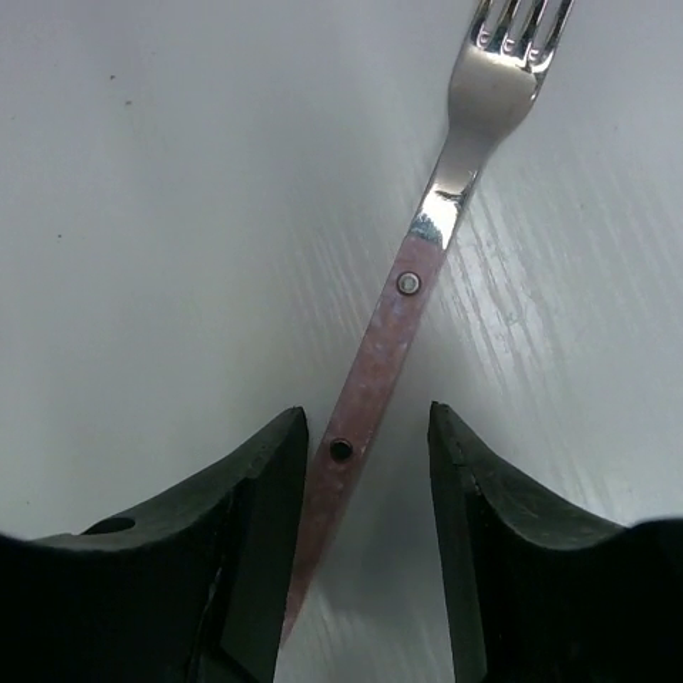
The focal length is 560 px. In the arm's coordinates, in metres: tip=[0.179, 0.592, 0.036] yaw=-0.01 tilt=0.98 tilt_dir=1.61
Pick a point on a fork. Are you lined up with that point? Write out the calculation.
Fork: at (508, 49)
Going straight down, the gripper lands at: (367, 417)
Gap right in the image ≈ 0.040 m
Gap up in the image ≈ 0.098 m
Image right, in the arm's axes = (cos(yaw), sin(yaw)) = (cos(-0.01), sin(-0.01)) = (1.000, -0.010)
Image up, in the arm's axes = (-sin(yaw), cos(yaw)) = (0.010, 1.000)
Move = gap right × image right + gap up × image up = 0.040 × (1.000, -0.010) + 0.098 × (0.010, 1.000) = (0.041, 0.098) m
Goal = tip + move = (0.179, 0.592) + (0.041, 0.098) = (0.220, 0.690) m
Distance to move = √(0.041² + 0.098²) = 0.106 m
Lined up (within 0.02 m)? 0.106 ≥ 0.02, so no
